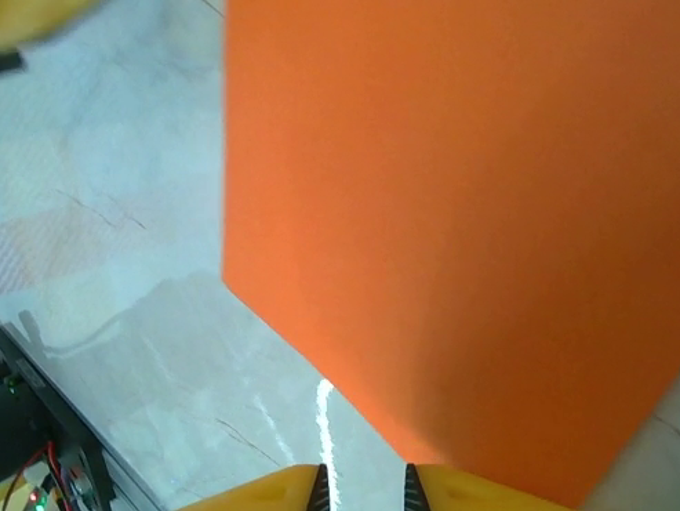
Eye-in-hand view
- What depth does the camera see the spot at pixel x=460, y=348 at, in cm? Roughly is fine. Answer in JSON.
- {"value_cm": 9}
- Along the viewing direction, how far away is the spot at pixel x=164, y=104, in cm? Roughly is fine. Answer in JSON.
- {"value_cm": 13}
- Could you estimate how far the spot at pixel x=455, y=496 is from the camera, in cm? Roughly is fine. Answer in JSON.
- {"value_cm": 7}
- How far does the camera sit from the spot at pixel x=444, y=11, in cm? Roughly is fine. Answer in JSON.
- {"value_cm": 7}
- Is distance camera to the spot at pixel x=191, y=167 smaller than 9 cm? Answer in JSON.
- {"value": false}
